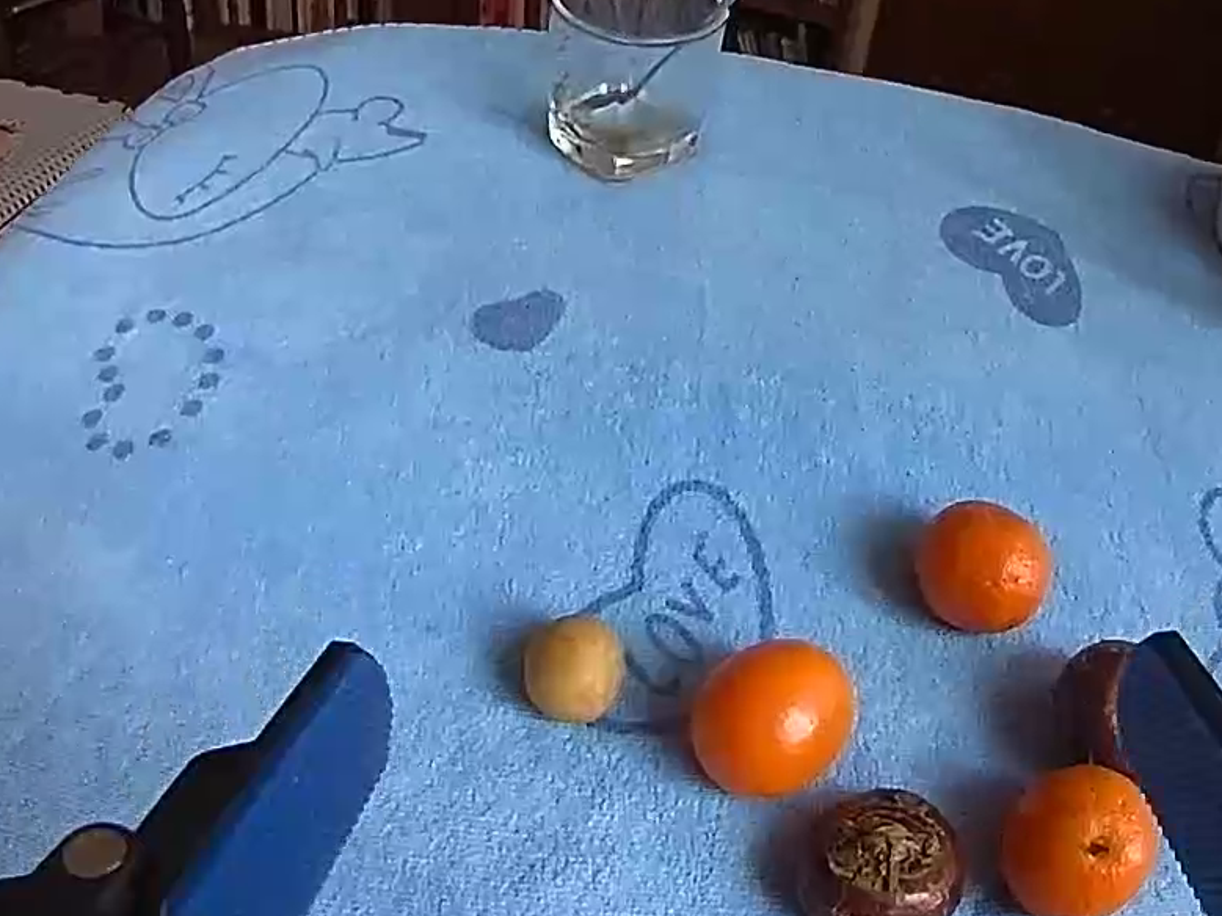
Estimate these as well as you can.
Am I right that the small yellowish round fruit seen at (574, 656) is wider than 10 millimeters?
Yes.
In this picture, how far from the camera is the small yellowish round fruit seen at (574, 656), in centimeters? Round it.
22 centimeters.
